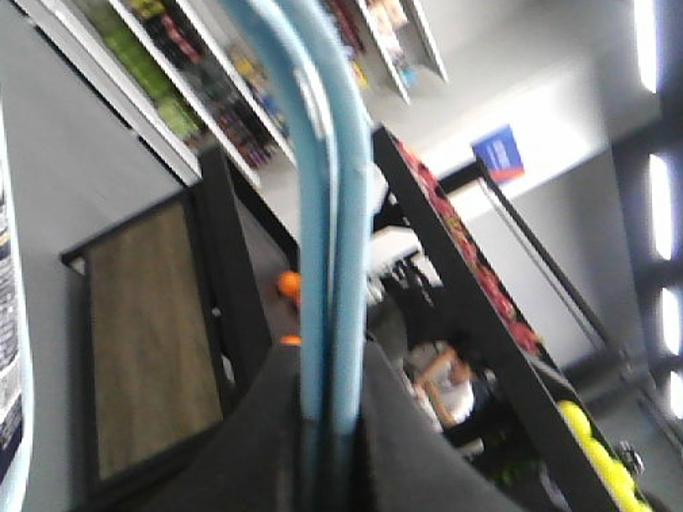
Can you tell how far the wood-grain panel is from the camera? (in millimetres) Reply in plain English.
Approximately 1770 mm.
